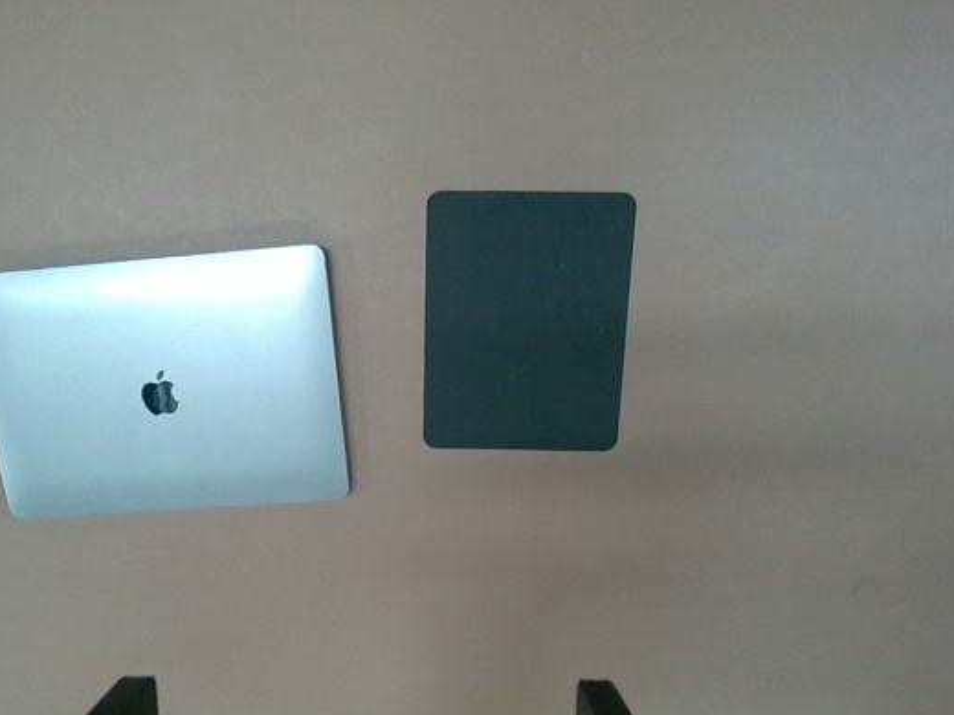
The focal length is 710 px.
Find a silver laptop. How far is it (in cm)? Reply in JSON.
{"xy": [171, 384], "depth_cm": 59.5}
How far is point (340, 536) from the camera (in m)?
0.634
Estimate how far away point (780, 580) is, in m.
0.633
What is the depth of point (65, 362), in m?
0.594
